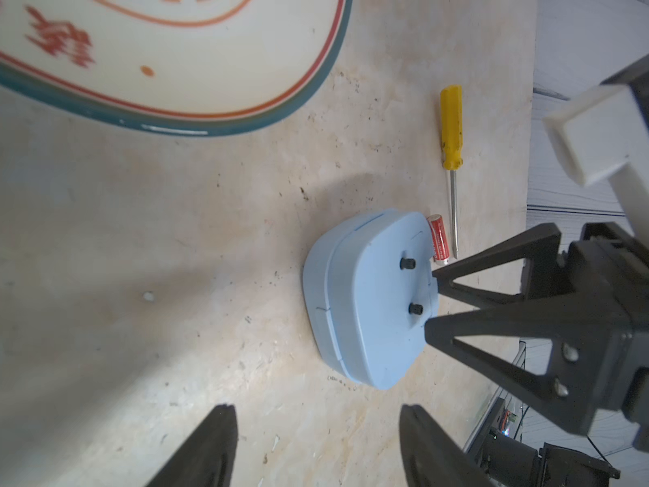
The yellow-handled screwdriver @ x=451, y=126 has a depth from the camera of 26 cm.
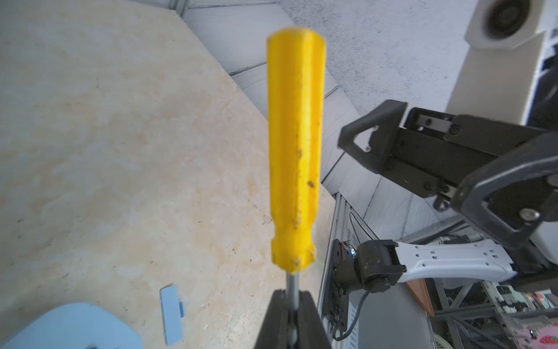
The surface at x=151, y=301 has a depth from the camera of 22 cm.
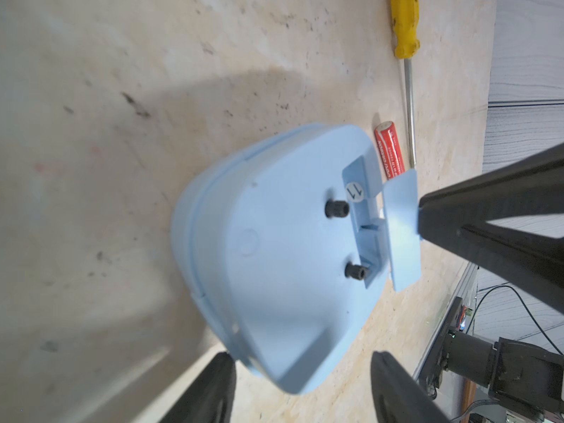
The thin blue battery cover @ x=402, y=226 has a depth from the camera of 9 cm.
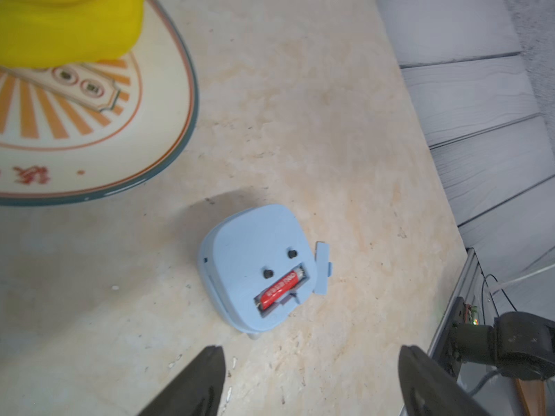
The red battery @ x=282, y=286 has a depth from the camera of 20 cm.
